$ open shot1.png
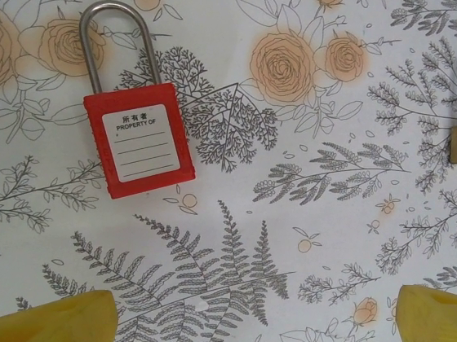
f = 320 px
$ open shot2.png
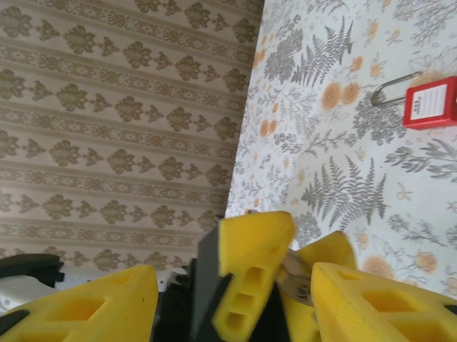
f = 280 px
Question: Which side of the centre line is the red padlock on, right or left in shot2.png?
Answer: right

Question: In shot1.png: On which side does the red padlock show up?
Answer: left

